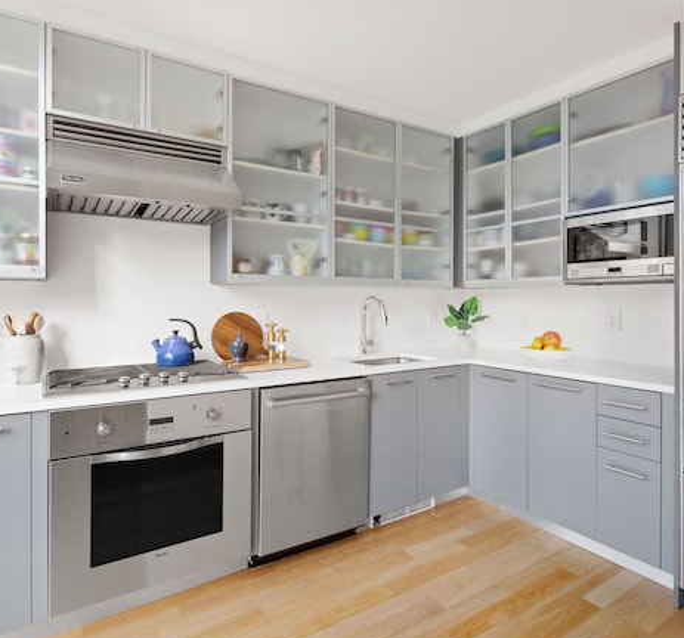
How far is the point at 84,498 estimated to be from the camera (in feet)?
6.16

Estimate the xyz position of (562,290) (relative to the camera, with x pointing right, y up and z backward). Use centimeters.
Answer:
(146, 19, -314)

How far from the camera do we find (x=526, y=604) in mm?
2039

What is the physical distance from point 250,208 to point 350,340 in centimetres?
116

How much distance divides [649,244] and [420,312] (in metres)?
1.65

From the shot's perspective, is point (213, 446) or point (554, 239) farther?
point (554, 239)

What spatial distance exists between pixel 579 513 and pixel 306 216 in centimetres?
216

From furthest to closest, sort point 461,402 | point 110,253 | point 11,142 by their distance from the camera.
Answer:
point 461,402 > point 110,253 > point 11,142

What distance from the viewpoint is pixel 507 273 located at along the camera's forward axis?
10.1 feet

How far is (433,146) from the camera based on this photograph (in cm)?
335

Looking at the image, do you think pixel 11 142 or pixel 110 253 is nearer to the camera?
pixel 11 142

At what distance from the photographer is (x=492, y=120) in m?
3.24

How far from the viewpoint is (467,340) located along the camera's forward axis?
3592 mm

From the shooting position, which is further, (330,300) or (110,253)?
(330,300)

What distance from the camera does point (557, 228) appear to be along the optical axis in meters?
2.81

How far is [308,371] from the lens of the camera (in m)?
2.49

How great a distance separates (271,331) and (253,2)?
1.63 metres

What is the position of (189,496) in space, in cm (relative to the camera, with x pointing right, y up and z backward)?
(-66, -77, -210)

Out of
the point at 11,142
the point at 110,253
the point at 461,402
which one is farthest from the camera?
the point at 461,402

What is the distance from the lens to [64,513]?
6.04 ft

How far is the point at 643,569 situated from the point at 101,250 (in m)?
3.05

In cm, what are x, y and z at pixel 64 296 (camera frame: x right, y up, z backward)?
(-134, 11, -237)

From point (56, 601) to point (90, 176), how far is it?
5.42 feet
